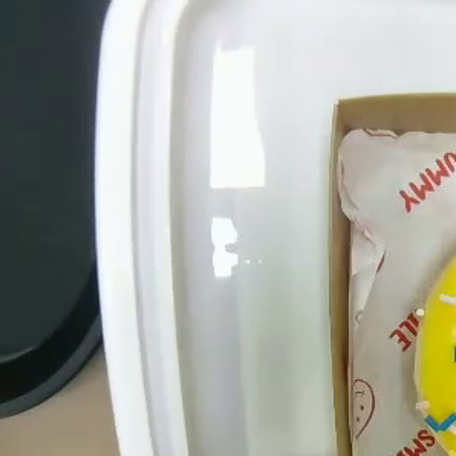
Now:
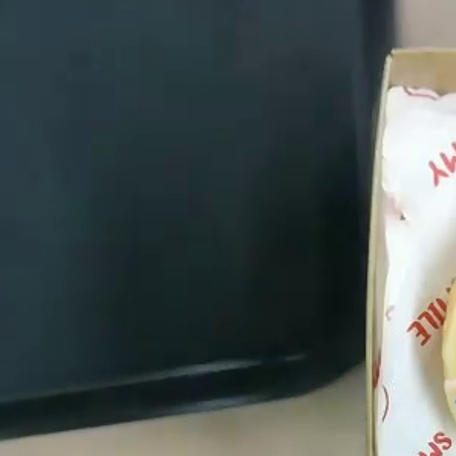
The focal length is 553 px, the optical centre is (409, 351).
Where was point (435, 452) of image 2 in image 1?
moved
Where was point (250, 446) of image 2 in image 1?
out of view
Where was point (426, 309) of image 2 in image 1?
moved
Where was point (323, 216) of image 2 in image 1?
[43, 147]
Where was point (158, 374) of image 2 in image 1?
out of view
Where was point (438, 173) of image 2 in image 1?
moved
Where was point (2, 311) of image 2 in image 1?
out of view
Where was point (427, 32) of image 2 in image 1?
out of view
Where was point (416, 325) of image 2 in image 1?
moved
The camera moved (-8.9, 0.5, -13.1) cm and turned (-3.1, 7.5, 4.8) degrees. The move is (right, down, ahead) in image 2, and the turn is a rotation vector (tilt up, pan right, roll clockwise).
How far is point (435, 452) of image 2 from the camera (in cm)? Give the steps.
Same point in image 1: it moved, so can't triangulate
Depth ≈ 15.8 cm
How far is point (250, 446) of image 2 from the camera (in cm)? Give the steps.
Same point in image 1: out of view, so can't triangulate
Depth ≈ 25.8 cm
